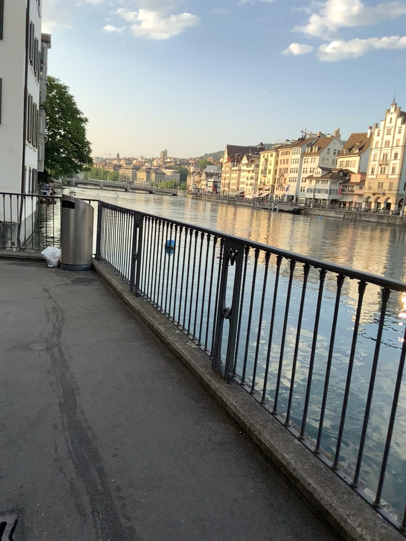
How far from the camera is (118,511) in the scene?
2.00m

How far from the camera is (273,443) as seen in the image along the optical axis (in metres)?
2.38

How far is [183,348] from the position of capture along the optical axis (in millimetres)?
3645

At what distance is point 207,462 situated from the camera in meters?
2.39

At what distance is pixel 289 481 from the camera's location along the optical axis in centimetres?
226

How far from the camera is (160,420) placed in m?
2.79

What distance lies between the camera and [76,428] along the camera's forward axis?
262 centimetres

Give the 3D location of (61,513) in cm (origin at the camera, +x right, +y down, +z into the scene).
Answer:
(-62, 107, 197)

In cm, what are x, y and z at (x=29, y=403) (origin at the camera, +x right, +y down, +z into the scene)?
(-111, 86, 286)

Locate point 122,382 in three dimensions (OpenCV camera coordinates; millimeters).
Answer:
(-591, 827, 3275)

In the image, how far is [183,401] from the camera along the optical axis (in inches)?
121

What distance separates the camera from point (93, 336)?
13.7ft

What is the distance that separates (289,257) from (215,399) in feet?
3.91

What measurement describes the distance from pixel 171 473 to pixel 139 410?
0.67 m

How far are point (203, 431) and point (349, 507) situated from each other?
99cm
